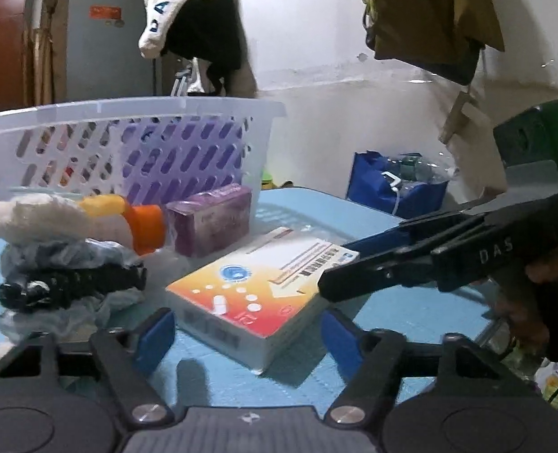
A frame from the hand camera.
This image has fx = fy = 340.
distance from camera to point (55, 113)? Answer in a sentence.
Answer: It's roughly 17.9 cm from the lens.
Is point (171, 184) farther from the camera than point (106, 245)?
Answer: Yep.
how about point (102, 71), is it farther than 170 cm from the camera
Answer: Yep.
